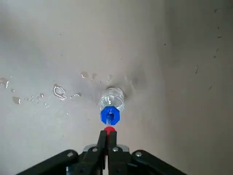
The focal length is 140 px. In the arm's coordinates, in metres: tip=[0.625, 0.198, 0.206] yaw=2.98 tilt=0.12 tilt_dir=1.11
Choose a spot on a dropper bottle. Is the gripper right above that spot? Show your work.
Dropper bottle: at (111, 104)
Going straight down, the gripper lands at: (115, 101)
Gap right in the picture: about -0.007 m
Gap up in the picture: about -0.003 m
Picture right, in the arm's axes = (cos(yaw), sin(yaw)) = (cos(2.98), sin(2.98)) = (-0.987, 0.161)
Picture up, in the arm's axes = (-sin(yaw), cos(yaw)) = (-0.161, -0.987)
Move = gap right * picture right + gap up * picture up = -0.007 * (-0.987, 0.161) + (-0.003) * (-0.161, -0.987) = (0.007, 0.002) m
Goal = tip + move = (0.625, 0.198) + (0.007, 0.002) = (0.632, 0.200) m
Distance to move = sqrt(0.007^2 + 0.002^2) = 0.007 m
Lined up (within 0.02 m)? 0.007 < 0.02, so yes
